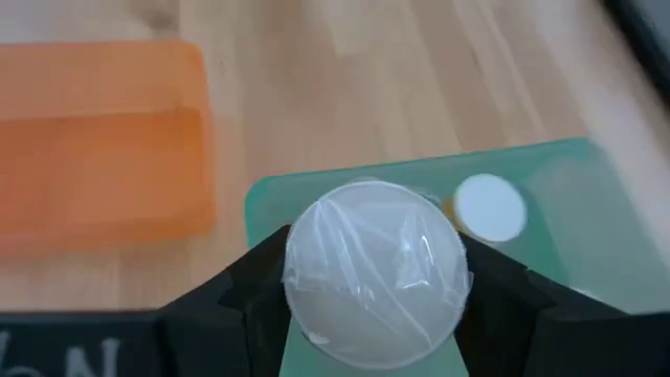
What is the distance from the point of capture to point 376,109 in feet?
1.016

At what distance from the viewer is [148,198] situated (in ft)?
0.825

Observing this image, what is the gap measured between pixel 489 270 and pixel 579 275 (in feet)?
0.789

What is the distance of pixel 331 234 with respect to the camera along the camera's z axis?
0.273 feet

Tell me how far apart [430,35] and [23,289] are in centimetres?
40.5

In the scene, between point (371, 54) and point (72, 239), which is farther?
point (371, 54)

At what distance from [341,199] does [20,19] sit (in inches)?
14.93

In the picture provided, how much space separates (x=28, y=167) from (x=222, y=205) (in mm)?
145

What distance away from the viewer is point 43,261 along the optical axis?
8.93 inches

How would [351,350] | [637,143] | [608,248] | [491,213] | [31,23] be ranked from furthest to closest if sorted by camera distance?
1. [637,143]
2. [31,23]
3. [608,248]
4. [491,213]
5. [351,350]

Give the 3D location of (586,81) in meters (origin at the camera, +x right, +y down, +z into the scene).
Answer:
(0.273, -0.118, 0.362)

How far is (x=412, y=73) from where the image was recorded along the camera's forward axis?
33.2 cm

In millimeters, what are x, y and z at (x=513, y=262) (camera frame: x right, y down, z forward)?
(42, 17, 80)

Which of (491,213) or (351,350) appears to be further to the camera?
(491,213)

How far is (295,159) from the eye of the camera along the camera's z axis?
0.281 meters

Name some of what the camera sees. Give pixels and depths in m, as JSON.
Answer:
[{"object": "bottle", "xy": [375, 274], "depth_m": 0.079}]

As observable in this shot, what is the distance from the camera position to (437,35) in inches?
14.06

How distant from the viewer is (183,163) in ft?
0.871
